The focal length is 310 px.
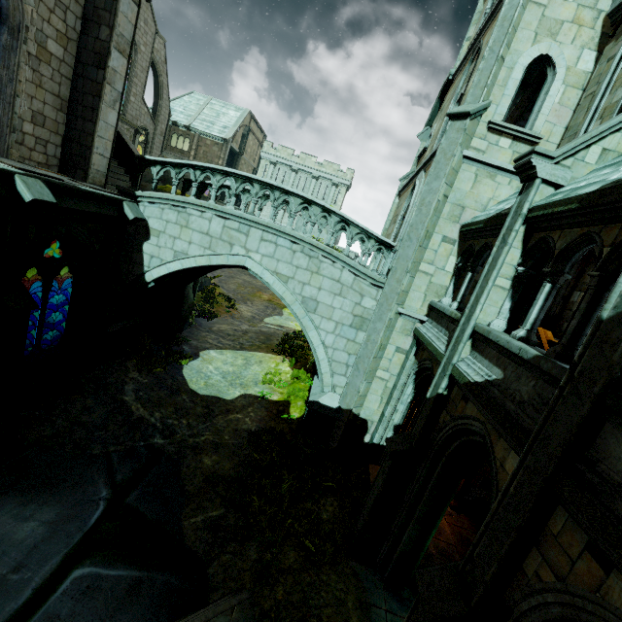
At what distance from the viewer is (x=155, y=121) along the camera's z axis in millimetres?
35156

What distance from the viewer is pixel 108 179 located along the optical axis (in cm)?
1144

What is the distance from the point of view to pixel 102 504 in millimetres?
7121

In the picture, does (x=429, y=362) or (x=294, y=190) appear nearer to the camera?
(x=429, y=362)

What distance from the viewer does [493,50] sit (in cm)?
826

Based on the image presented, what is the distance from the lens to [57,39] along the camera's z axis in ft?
29.2

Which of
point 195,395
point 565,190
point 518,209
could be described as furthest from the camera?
point 195,395

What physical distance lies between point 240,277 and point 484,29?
29672mm

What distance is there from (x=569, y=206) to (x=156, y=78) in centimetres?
4280

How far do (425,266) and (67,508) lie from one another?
35.4 ft

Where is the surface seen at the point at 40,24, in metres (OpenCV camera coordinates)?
(-7.30, -7.71, 8.38)

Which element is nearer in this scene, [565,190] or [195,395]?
[565,190]

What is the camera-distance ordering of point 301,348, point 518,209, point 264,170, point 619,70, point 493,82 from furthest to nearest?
point 264,170 → point 301,348 → point 493,82 → point 619,70 → point 518,209

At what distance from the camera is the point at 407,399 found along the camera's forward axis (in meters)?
9.61

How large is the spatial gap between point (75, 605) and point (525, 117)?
20.9 metres

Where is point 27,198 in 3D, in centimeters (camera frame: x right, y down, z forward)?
(-584, -232, 641)

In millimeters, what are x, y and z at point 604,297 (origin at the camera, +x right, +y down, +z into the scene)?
(3861, -173, 4098)

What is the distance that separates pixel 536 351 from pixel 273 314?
75.0 feet

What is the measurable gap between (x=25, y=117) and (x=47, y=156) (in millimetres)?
1180

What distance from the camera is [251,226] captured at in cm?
1004

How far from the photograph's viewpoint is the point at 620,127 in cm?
543

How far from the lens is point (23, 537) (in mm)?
6035

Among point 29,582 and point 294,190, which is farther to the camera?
point 294,190
